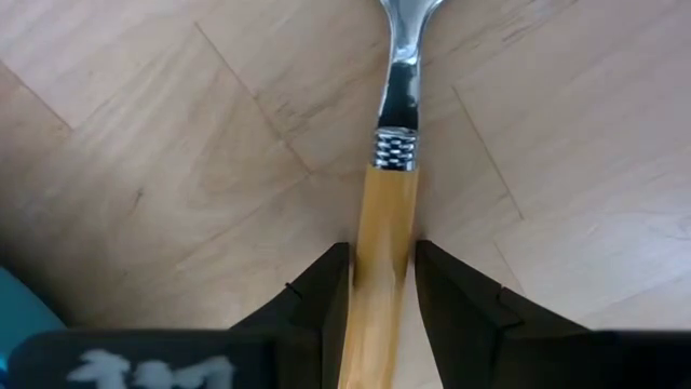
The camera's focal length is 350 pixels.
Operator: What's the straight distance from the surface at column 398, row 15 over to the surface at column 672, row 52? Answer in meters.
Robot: 0.066
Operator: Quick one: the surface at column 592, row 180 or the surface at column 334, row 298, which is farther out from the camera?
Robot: surface at column 592, row 180
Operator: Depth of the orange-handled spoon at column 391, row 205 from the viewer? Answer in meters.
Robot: 0.093
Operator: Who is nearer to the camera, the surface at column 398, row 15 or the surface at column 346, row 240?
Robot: surface at column 398, row 15
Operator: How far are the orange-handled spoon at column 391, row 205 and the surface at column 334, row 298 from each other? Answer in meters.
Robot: 0.032
